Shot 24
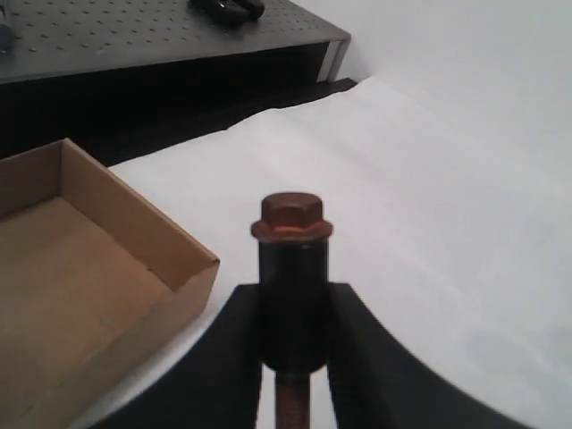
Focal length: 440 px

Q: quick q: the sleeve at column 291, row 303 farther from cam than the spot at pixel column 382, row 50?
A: No.
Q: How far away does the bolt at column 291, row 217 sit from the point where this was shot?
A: Approximately 0.103 meters.
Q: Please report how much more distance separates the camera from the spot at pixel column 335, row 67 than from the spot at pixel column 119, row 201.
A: Approximately 0.433 meters.
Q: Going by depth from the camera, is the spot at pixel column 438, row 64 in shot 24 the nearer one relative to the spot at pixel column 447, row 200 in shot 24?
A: No.
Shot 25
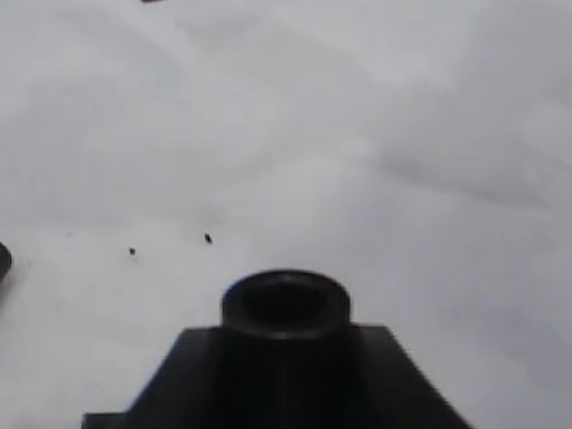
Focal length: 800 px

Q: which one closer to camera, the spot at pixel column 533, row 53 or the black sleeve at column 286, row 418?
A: The black sleeve at column 286, row 418.
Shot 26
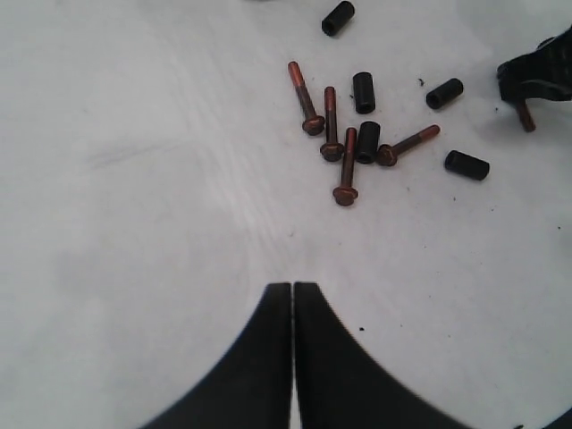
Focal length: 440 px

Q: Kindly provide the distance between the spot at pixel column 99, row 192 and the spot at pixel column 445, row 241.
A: Approximately 0.273 meters.
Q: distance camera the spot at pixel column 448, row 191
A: Approximately 0.387 meters.
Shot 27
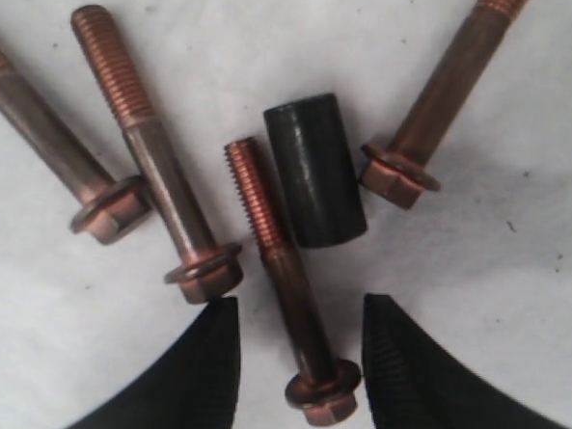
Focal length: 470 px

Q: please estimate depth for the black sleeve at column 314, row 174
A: Approximately 0.107 meters.
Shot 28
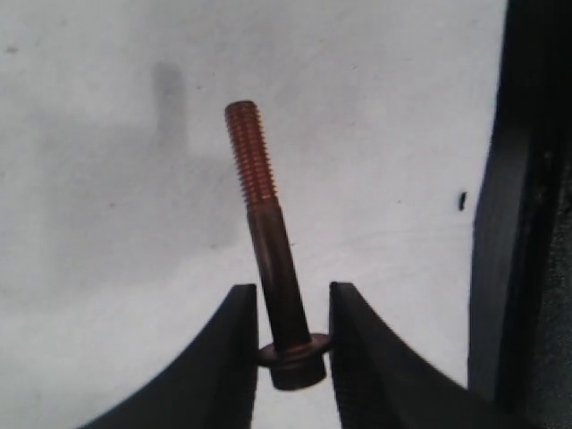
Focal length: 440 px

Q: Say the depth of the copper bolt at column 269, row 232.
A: Approximately 0.110 meters.
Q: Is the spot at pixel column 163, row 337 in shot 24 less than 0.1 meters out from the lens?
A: No.
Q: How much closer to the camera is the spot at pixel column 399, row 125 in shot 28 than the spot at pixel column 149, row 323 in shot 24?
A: 0.050 meters.
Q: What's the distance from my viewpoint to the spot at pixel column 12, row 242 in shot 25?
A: Approximately 0.270 meters.
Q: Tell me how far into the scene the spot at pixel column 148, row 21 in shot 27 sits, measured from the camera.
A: Approximately 0.117 meters.
